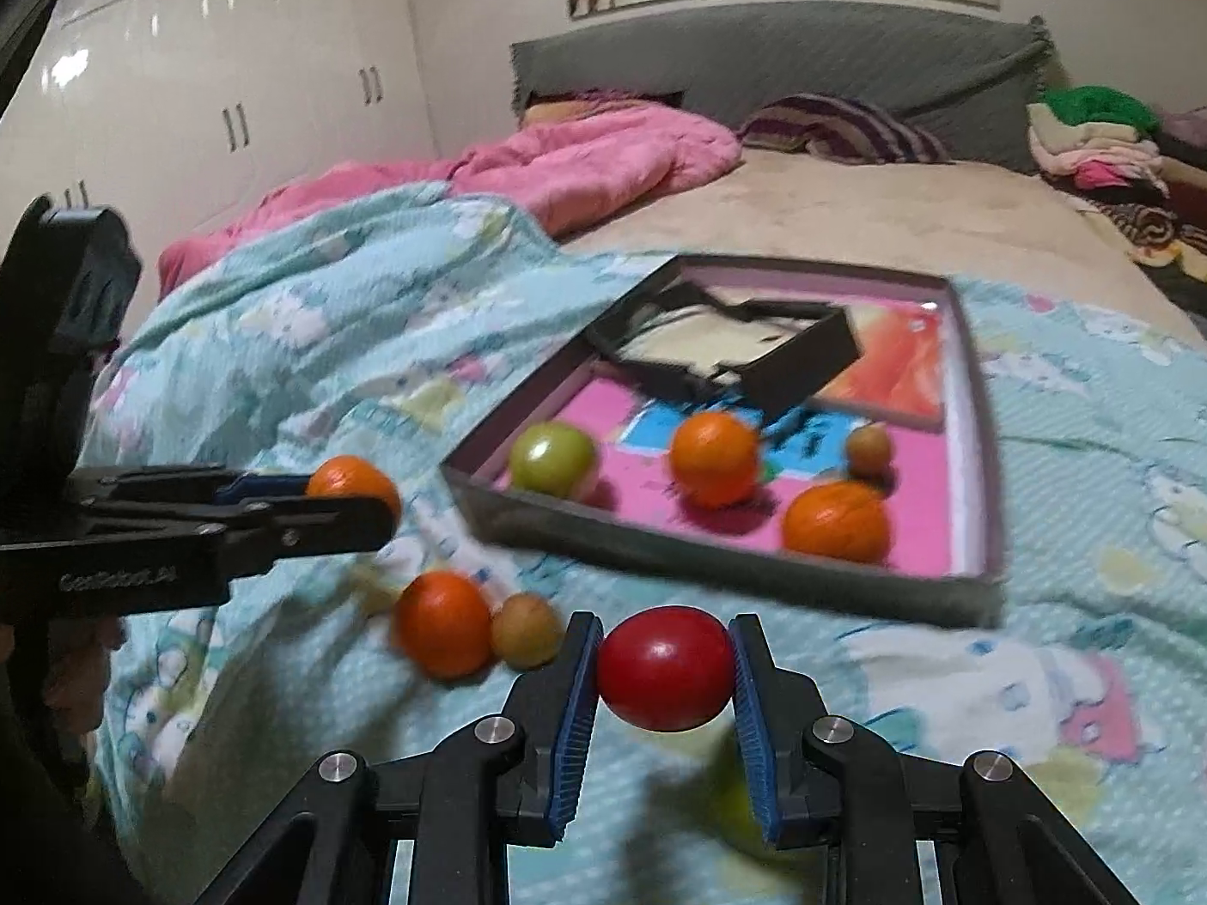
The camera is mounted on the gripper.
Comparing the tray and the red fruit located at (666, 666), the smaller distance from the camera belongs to the red fruit.
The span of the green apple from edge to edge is 3.8 cm.
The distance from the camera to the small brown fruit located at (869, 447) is 21.8 cm.
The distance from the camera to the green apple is 20.4 cm.
